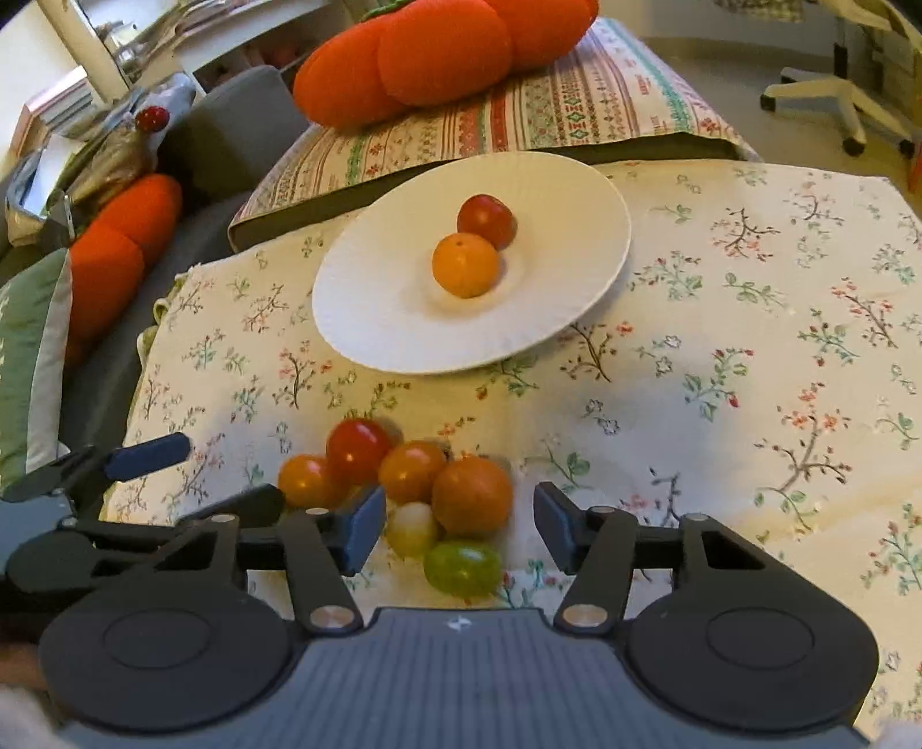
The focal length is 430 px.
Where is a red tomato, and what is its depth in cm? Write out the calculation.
Location: (356, 446)
Endpoints: (342, 480), (370, 420)
Size in the image = sqrt((370 - 342)^2 + (480 - 420)^2) = 66 px
True size: about 3.5 cm
Distance from the camera = focal length * true size / size in the image = 430 * 3.5 / 66 = 22.8 cm
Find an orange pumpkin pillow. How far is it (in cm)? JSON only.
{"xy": [145, 211], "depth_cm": 41.5}
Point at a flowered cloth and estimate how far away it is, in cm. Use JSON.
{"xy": [744, 378], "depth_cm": 19.1}
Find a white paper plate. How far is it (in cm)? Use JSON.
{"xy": [382, 310], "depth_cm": 27.4}
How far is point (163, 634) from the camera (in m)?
0.04
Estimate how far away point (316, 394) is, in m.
0.28
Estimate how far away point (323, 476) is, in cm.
22.2
